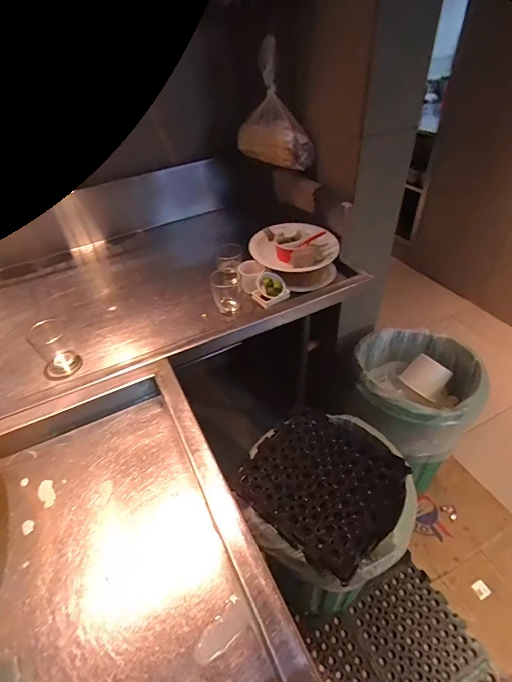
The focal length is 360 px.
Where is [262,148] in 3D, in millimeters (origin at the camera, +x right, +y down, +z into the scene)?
(21, -588, 1102)

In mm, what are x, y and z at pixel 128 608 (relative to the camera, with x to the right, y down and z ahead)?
(-172, 360, 486)

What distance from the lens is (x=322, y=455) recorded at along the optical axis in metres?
0.876

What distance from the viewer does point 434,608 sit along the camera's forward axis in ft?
3.625

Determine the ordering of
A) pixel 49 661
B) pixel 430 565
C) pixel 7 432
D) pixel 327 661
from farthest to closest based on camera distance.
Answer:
1. pixel 430 565
2. pixel 327 661
3. pixel 7 432
4. pixel 49 661

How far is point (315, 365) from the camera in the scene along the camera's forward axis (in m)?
1.352

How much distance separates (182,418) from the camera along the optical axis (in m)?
0.643

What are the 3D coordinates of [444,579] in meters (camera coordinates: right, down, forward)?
(0.604, 0.765, 1.159)

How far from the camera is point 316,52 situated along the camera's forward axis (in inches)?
38.43

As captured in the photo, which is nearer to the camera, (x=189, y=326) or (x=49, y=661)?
(x=49, y=661)

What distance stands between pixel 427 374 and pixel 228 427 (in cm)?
89.8

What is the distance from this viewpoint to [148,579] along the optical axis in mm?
511

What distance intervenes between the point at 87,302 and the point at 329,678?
4.099ft

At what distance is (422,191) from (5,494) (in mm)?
2624

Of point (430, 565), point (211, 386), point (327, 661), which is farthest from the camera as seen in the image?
point (211, 386)

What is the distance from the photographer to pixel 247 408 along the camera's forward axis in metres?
1.644

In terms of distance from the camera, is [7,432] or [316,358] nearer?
[7,432]

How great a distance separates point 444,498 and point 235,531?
116.4cm

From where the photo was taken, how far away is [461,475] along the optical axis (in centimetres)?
139.6

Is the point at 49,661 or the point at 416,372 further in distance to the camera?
the point at 416,372

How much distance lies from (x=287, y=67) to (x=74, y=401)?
1.106 m

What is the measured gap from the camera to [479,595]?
1.140 metres

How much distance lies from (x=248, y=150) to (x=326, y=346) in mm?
706
